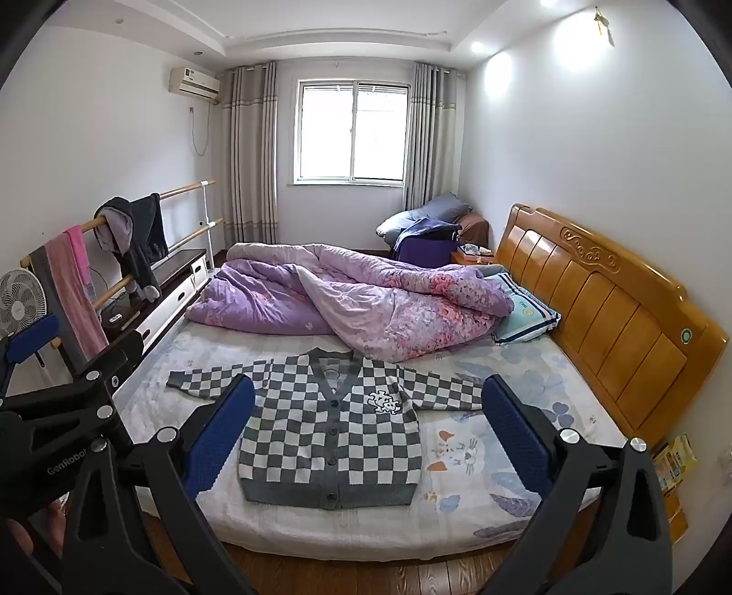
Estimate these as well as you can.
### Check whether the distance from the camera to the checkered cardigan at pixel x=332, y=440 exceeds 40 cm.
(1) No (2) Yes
2

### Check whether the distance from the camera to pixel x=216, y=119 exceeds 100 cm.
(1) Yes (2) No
1

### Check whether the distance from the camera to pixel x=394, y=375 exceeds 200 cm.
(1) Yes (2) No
2

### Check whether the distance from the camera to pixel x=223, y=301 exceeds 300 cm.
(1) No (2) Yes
1

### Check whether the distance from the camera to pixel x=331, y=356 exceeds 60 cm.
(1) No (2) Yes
2

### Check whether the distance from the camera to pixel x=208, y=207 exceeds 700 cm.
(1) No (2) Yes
1

